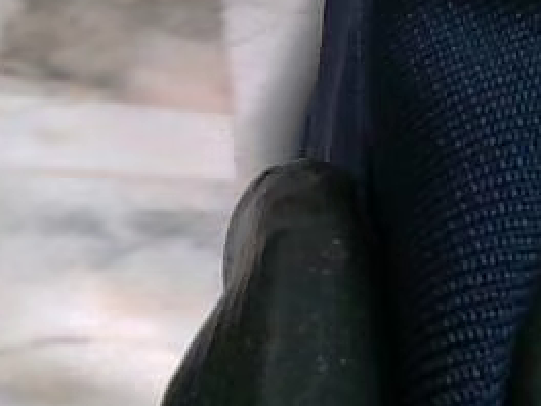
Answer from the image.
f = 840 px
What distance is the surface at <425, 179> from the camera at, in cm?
6.3 cm
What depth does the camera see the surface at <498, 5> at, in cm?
6.2 cm
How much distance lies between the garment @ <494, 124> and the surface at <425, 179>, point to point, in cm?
0.7 cm
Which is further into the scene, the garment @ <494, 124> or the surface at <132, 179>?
the surface at <132, 179>
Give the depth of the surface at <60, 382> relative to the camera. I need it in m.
0.842 m
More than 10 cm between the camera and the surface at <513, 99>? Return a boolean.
false
